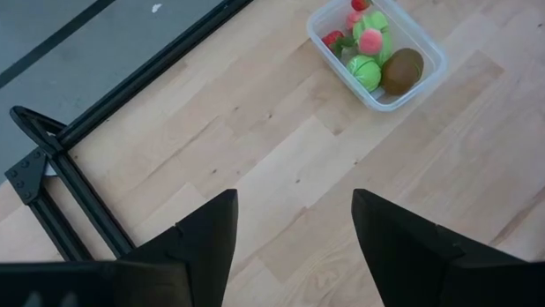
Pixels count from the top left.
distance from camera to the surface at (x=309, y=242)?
Around 14.8 inches.
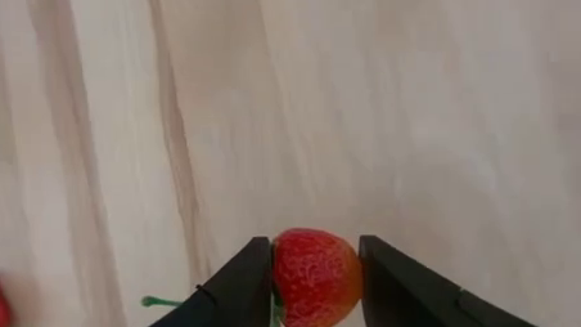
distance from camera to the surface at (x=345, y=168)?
Around 6.4 inches.
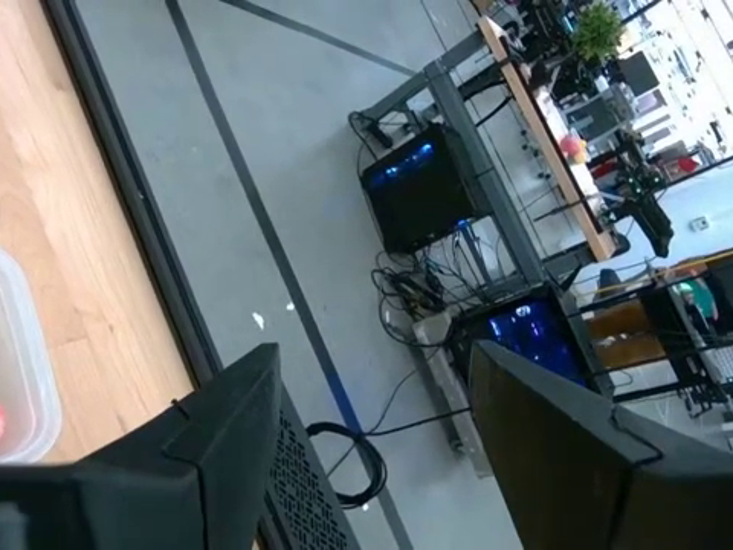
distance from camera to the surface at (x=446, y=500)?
Around 80.1 inches.
